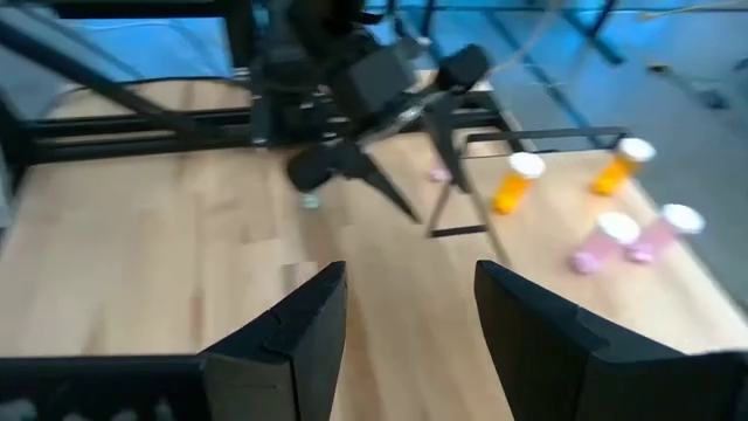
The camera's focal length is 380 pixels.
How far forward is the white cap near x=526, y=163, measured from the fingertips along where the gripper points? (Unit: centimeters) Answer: 24.5 cm.
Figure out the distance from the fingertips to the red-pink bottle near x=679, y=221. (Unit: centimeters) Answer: 30.8 cm.
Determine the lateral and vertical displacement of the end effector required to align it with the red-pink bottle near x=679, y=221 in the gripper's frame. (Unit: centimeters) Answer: Right: 23.5 cm, then down: 6.1 cm.
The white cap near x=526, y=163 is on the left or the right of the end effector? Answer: Right.
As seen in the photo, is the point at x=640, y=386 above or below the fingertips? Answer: Below.
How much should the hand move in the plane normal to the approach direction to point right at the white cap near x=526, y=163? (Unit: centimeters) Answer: Right: 12.3 cm, then down: 2.6 cm.
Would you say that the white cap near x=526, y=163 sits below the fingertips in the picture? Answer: No.
